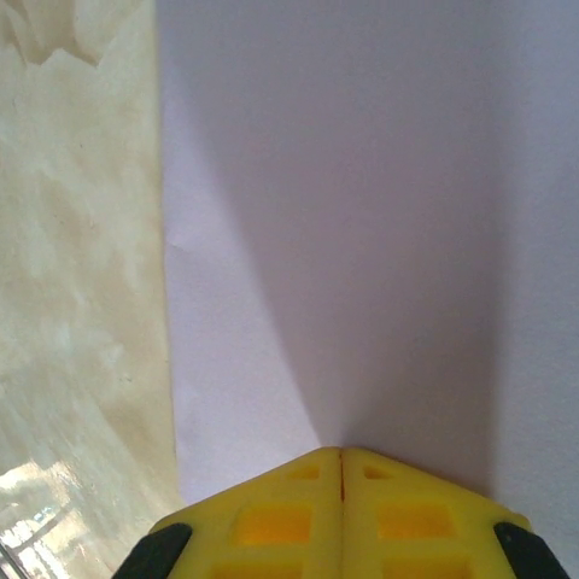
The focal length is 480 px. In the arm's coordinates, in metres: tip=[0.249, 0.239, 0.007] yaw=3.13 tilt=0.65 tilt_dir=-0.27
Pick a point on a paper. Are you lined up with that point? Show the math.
Paper: pixel (446, 211)
Spot straight below the gripper: (344, 471)
Offset right in the image ≈ 0.018 m
Offset up in the image ≈ 0.052 m
Image right, in the arm's axes = (cos(yaw), sin(yaw)) = (cos(3.13), sin(3.13)) = (-1.000, 0.012)
Image up, in the arm's axes = (-sin(yaw), cos(yaw)) = (-0.012, -1.000)
Move = offset right × image right + offset up × image up = 0.018 × (-1.000, 0.012) + 0.052 × (-0.012, -1.000) = (-0.019, -0.052) m
New position = tip + move = (0.249, 0.239) + (-0.019, -0.052) = (0.230, 0.187) m
Length of the move = √((-0.019)² + (-0.052)²) = 0.055 m
Lined up (within 0.02 m)? 0.055 ≥ 0.02, so no
